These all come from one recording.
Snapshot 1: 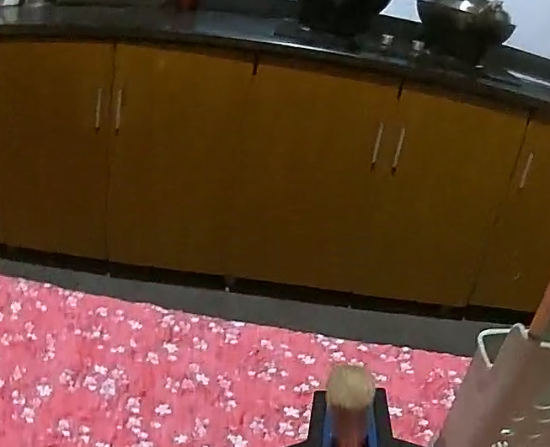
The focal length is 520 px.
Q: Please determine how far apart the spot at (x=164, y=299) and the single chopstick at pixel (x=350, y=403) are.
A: Somewhere around 1.48 meters.
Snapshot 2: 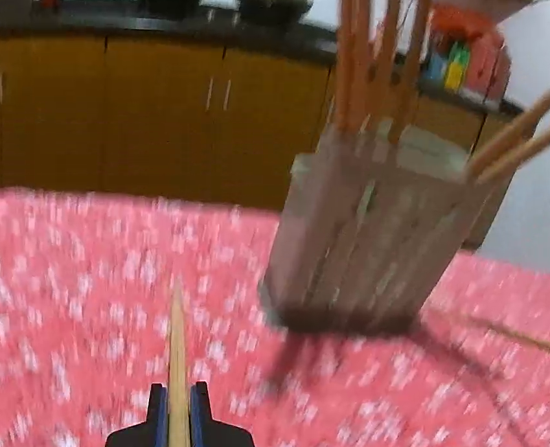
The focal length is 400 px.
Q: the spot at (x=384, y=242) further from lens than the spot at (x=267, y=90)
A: no
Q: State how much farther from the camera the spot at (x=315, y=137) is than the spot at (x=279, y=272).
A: About 1.22 meters.
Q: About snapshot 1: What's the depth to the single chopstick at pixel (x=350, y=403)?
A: Close to 0.10 meters.
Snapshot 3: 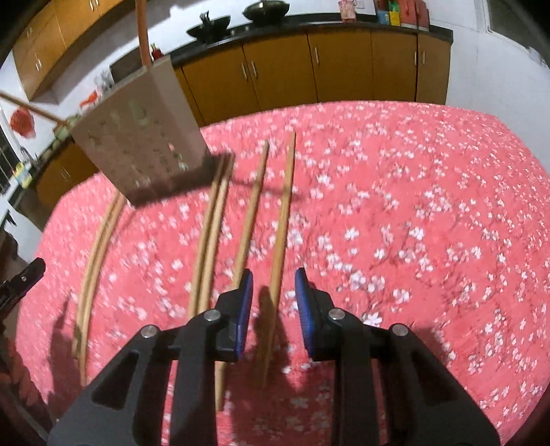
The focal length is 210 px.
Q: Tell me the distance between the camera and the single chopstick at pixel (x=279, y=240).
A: 0.16 meters, roughly.
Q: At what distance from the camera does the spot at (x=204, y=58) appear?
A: Around 0.90 meters.
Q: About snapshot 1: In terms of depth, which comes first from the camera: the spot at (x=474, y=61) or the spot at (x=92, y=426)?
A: It's the spot at (x=92, y=426).
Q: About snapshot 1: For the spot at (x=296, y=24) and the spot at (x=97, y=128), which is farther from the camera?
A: The spot at (x=296, y=24) is further.
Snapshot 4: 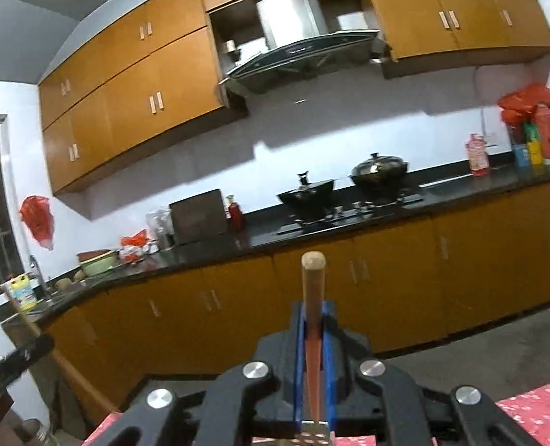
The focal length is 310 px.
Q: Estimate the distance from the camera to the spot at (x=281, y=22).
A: I'd say 1.48 meters.
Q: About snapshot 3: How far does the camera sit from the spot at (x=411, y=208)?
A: About 0.16 meters.
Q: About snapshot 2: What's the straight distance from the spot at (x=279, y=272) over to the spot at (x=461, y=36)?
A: approx 2.11 meters
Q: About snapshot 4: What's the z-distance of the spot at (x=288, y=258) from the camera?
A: 1.44 meters.
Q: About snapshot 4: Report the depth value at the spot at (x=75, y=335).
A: Looks like 1.42 meters.
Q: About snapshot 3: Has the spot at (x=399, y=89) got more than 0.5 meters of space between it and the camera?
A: yes
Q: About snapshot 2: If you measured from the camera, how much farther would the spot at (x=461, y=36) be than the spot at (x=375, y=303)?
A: by 1.50 meters
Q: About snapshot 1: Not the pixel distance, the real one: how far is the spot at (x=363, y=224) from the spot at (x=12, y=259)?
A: I get 1.17 meters.
